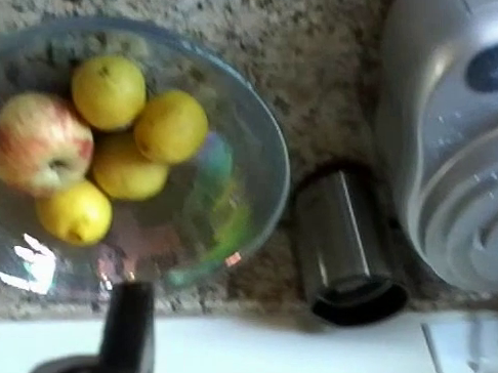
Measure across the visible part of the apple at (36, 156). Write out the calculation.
Actual size ≈ 8.7 cm
Edges: (22, 193), (60, 98)
Size in the image = √((60 - 22)² + (193 - 98)²) = 102 px
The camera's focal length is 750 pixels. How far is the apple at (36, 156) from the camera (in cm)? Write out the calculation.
Depth = focal length × actual size / size in the image = 750 × 8.7 / 102 = 64.0 cm
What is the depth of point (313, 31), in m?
0.615
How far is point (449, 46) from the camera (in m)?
0.503
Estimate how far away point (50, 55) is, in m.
0.567
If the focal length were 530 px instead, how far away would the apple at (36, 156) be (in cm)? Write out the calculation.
Depth = focal length × actual size / size in the image = 530 × 8.7 / 102 = 45.2 cm
